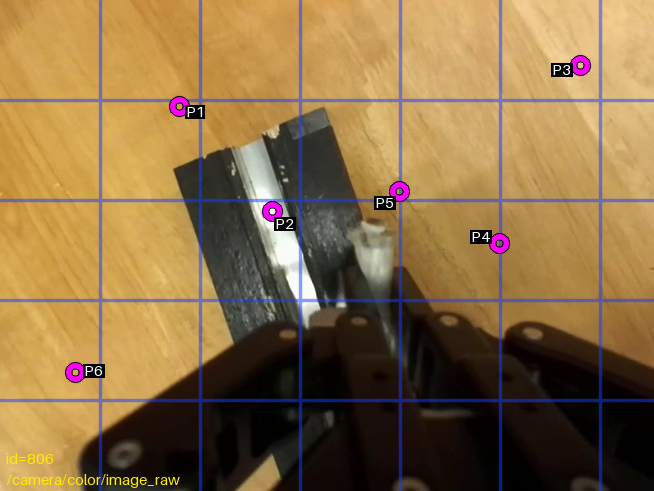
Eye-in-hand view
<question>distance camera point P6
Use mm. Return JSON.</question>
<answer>{"answer_mm": 280}</answer>
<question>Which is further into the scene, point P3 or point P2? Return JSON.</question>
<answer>{"answer": "point P3"}</answer>
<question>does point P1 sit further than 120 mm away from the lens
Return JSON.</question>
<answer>{"answer": true}</answer>
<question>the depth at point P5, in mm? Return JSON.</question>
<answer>{"answer_mm": 253}</answer>
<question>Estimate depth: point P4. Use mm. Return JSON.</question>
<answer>{"answer_mm": 251}</answer>
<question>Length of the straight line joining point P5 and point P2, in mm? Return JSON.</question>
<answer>{"answer_mm": 78}</answer>
